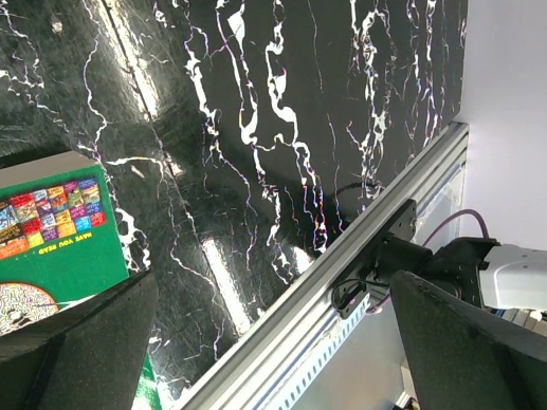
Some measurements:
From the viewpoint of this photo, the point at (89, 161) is 0.216 meters away.
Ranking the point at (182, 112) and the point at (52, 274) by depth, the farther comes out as the point at (182, 112).
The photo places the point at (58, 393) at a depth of 0.080 meters.
